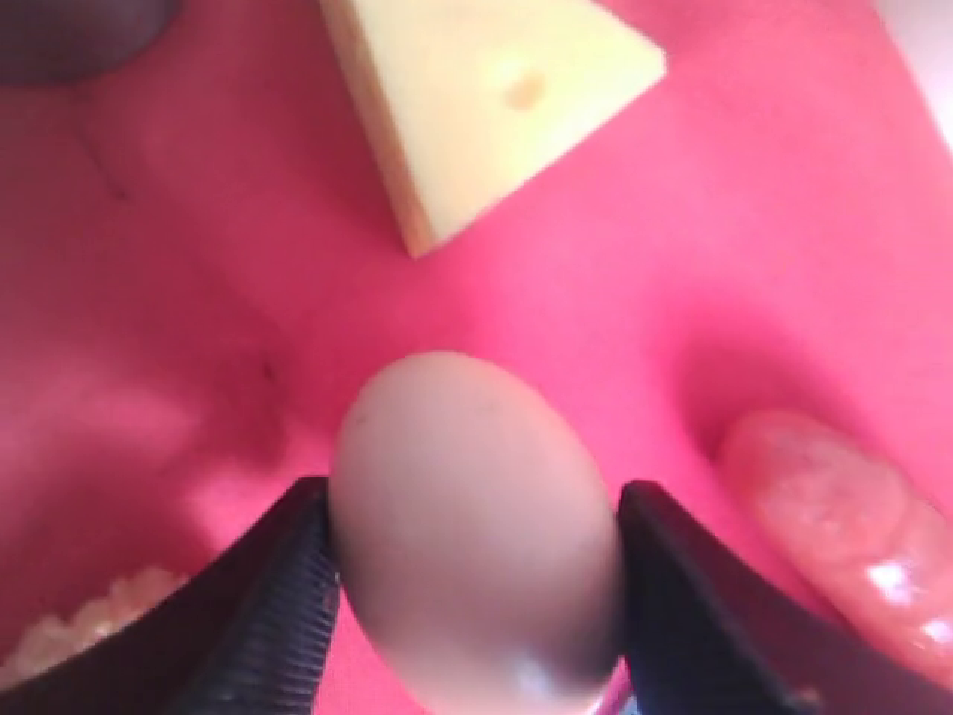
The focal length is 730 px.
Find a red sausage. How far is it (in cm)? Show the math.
Position in the image: (871, 544)
Opposite edges: (815, 585), (912, 488)
Apparent span = √((912 − 815)² + (585 − 488)²) = 137 px
Real span ≈ 2.6 cm
Depth = focal length × real span ÷ apparent span = 730 × 2.6 ÷ 137 = 13.9 cm
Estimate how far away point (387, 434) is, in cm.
10.2
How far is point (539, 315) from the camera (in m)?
0.145
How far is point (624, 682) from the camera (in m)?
0.149
